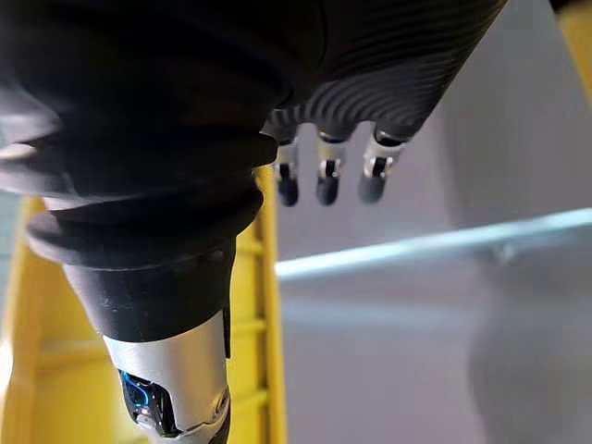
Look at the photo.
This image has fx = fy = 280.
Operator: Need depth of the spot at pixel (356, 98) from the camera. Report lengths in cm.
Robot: Roughly 9.1 centimetres.
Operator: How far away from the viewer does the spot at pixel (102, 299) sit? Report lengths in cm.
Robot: Roughly 6.8 centimetres.
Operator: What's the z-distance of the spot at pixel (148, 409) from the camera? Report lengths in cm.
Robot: Roughly 8.3 centimetres.
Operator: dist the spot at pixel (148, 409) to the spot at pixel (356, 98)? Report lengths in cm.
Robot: Roughly 11.5 centimetres.
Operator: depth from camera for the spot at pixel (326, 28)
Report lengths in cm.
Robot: Roughly 6.2 centimetres.
